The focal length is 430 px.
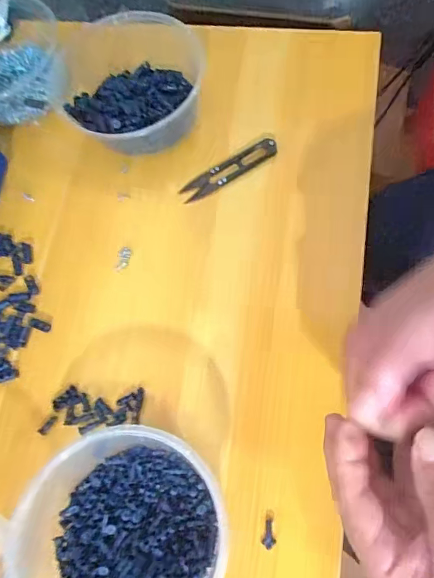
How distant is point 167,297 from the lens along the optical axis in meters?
0.403

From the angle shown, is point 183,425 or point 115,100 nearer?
point 183,425

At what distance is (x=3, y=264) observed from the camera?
1.446 feet

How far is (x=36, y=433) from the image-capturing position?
1.234 feet

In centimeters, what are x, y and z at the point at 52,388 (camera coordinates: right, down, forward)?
(-13.2, 9.1, 38.9)

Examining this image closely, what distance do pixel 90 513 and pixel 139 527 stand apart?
0.037 meters

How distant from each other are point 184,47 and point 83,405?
14.45 inches

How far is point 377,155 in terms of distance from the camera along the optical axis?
0.782 metres

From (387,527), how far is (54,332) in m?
0.316

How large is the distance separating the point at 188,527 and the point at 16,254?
292mm

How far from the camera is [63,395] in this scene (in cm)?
38.2

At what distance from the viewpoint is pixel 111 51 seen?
0.532 m

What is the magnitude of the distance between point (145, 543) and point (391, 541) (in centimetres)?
19.4

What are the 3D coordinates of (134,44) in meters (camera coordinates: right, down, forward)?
(-0.080, -0.261, 0.522)

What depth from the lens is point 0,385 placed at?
1.319 ft

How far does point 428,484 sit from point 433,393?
0.048 meters

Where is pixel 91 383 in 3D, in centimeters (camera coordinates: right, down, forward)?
(-10.0, 8.6, 38.2)

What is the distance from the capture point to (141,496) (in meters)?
0.323

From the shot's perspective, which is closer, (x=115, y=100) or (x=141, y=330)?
(x=141, y=330)

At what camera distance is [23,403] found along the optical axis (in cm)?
39.2
